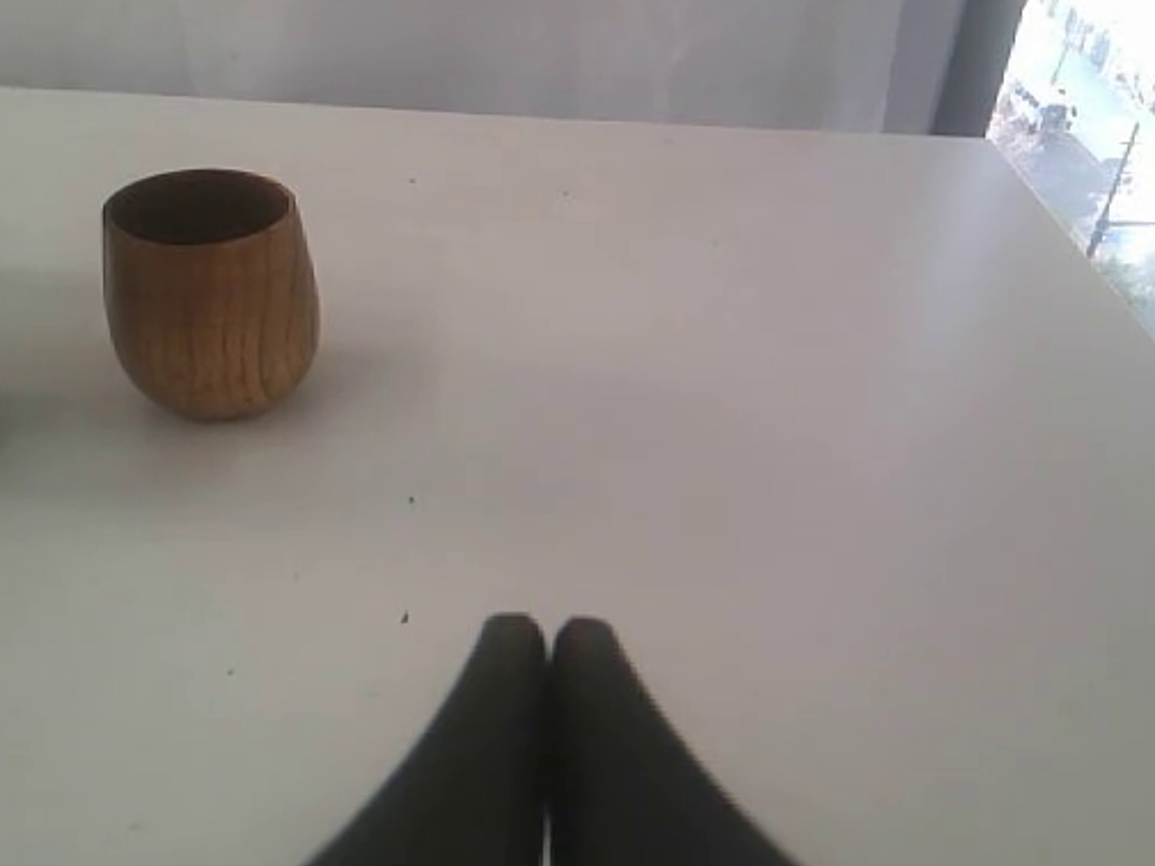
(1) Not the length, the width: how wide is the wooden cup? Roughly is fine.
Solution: Approximately 8 centimeters.
